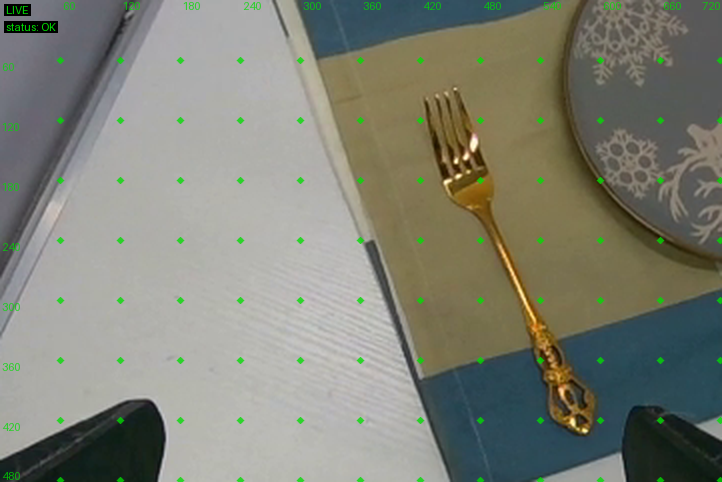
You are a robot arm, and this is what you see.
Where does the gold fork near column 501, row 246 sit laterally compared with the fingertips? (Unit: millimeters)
right by 48
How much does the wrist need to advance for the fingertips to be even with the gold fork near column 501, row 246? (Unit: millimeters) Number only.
229
